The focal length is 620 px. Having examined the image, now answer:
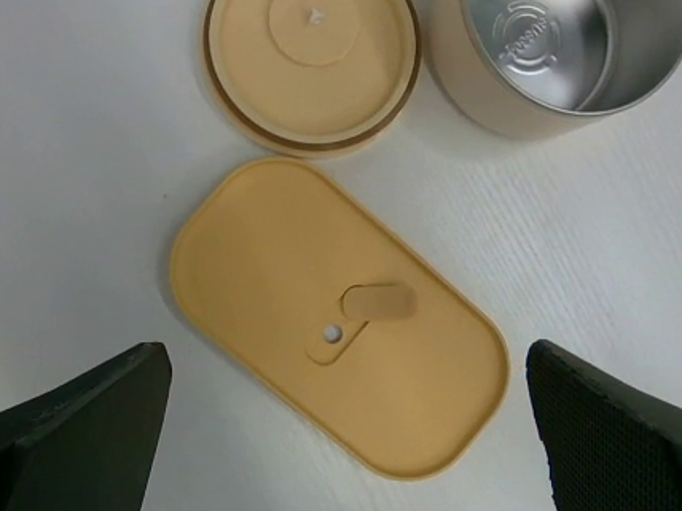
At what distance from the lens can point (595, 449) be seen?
0.354 ft

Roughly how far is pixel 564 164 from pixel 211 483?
0.846 ft

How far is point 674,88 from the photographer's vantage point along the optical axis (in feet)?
1.188

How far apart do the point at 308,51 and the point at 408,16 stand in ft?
0.182

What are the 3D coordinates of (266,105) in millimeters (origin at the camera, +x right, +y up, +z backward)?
(-38, 76, -320)

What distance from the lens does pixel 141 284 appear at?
31.5 centimetres

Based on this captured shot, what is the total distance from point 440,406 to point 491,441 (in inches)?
1.47

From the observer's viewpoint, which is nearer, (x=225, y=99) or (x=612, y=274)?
(x=225, y=99)

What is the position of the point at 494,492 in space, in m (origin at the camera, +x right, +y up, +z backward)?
(0.085, -0.131, -0.338)

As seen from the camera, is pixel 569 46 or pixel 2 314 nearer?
pixel 2 314

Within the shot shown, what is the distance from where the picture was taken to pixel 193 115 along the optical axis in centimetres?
32.2

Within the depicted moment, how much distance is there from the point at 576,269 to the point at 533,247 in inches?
1.12

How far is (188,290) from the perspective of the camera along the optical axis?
31.5 cm

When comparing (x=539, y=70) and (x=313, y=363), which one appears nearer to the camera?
(x=313, y=363)

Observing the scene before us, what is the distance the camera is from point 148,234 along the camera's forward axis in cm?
31.6

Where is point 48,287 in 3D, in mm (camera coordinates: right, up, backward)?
(-146, -16, -308)

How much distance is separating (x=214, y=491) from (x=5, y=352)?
0.411 ft

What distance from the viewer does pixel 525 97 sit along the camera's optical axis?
0.285 m

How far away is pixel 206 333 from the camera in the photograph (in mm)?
314

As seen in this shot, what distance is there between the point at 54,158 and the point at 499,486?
0.956 feet

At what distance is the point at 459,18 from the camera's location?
28.7 centimetres
